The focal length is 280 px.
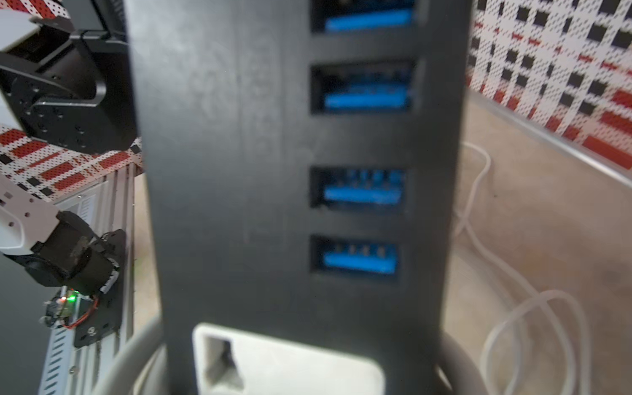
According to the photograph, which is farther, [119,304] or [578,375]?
[119,304]

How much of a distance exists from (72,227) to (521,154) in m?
0.700

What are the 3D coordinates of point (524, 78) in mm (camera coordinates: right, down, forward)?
(374, -201, 534)

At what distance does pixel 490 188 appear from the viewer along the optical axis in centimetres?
45.1

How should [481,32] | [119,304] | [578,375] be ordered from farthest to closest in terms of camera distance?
[481,32] > [119,304] > [578,375]

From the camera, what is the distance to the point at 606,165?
45.2 centimetres

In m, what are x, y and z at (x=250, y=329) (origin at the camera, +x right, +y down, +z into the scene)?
(-0.012, 0.023, 0.053)

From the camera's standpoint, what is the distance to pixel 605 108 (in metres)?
0.448

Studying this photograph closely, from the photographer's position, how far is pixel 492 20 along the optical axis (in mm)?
533

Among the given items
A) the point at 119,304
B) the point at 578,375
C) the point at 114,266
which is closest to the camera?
the point at 578,375

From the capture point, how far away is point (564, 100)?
0.493 m

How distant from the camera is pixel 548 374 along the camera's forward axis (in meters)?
0.304

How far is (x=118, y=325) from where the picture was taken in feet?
1.380

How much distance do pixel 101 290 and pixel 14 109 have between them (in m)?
0.364

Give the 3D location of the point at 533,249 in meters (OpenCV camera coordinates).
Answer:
(0.279, 0.063, 0.382)

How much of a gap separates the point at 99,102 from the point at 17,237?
0.304m

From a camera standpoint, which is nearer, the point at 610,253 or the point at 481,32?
the point at 610,253

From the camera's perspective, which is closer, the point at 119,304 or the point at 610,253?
the point at 610,253

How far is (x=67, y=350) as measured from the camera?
415 millimetres

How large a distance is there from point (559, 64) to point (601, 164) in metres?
0.158

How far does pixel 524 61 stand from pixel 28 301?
981 mm

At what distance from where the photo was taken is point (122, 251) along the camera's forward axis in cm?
51.0

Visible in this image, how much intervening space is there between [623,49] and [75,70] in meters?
0.615
